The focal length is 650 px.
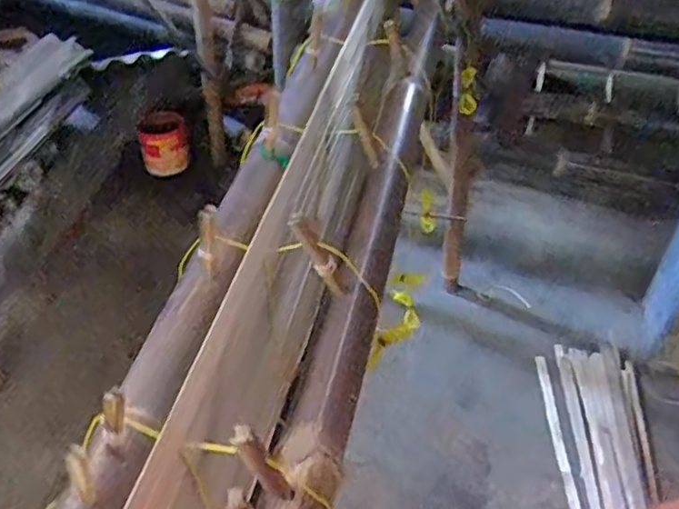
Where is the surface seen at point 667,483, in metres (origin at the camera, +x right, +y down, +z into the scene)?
(0.670, 0.467, 1.346)

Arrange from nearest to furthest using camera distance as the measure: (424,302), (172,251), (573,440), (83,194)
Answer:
(573,440) < (424,302) < (83,194) < (172,251)

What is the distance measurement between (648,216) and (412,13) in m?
1.05

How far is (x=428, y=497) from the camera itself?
4.388 feet

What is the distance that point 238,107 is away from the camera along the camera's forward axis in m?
2.04

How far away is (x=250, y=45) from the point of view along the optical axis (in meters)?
1.89

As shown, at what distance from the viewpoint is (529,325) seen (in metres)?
1.65

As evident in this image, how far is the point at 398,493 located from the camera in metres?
1.34

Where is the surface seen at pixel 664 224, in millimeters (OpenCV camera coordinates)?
(812, -76, 1650)

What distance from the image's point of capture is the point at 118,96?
1686 millimetres

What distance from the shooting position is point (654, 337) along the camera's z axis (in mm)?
1535

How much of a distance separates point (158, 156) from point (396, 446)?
3.485ft

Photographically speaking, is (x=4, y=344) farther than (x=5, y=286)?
No

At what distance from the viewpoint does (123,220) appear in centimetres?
182.3

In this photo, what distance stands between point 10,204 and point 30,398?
480mm

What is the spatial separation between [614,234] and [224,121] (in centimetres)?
121.4

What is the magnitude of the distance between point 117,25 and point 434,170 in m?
1.18

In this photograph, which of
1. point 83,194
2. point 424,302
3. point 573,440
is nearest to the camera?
point 573,440

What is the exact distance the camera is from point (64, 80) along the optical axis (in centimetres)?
159.4

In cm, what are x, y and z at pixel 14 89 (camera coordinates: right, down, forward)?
(-76.2, -38.8, 149.7)

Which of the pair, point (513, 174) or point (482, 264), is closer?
point (482, 264)

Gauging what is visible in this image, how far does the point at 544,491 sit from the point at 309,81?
0.99 metres

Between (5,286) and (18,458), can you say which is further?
(5,286)
